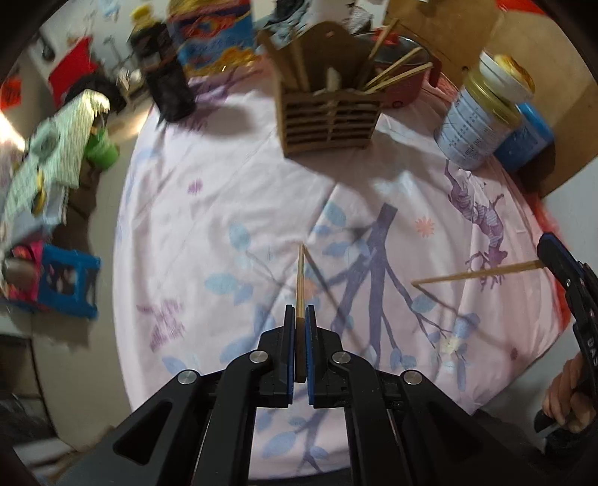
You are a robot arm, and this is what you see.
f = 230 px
Depth to the surface at (x=326, y=95), please. Tell me briefly.
0.231 m, roughly.
Distance of the surface at (x=326, y=95) relative to the surface at (x=461, y=119)? Answer in a sentence.
That's roughly 0.266 m.
Camera-to-surface at (x=461, y=119) range? Tell me briefly.
Approximately 0.281 m.
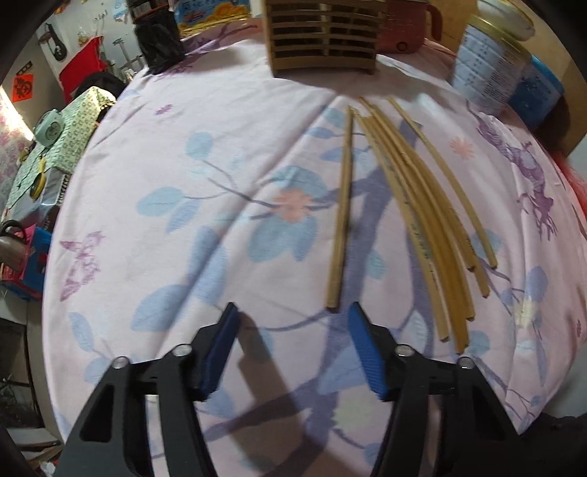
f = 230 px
Depth to the surface at (x=112, y=262), please. Tell me briefly.
0.134 m, roughly.
Distance of the surface at (x=412, y=181) relative to the surface at (x=179, y=270)? Answer in a sentence.
That's roughly 0.184 m.
Camera-to-surface at (x=368, y=287) range? Tell me briefly.
Approximately 0.129 m.
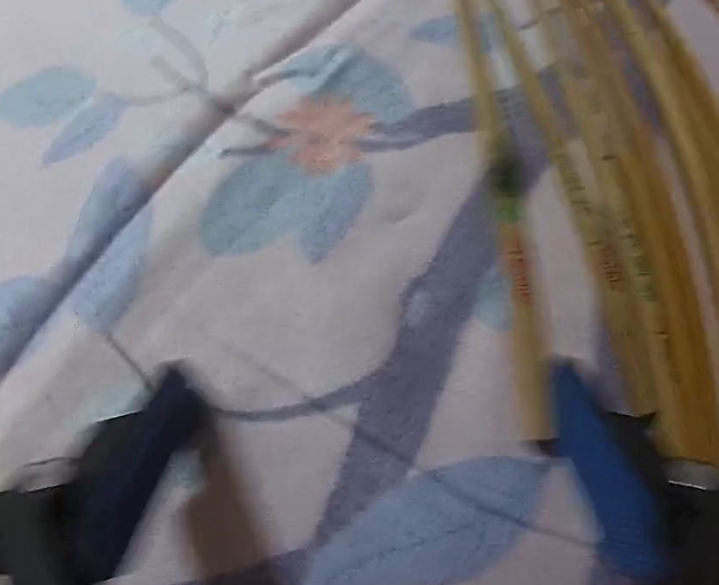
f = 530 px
Depth to the surface at (x=718, y=92), please. Tell me briefly.
0.150 m, roughly.
Distance of the surface at (x=430, y=391) relative to the surface at (x=536, y=450)? Answer in a sentence.
That's roughly 0.029 m.
Camera-to-surface at (x=370, y=542) range? Tell me briefly.
Approximately 0.110 m.
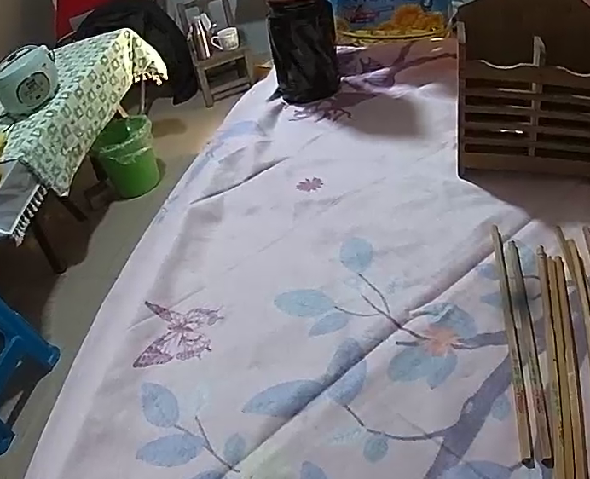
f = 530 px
Depth to the surface at (x=465, y=153), please. Tell me briefly.
0.470 m, roughly.
Distance of the surface at (x=413, y=283) relative to the surface at (x=465, y=153)? Answer in a sentence.
That's roughly 0.156 m.
Camera-to-surface at (x=460, y=285) range? Tell me briefly.
Approximately 0.380 m.
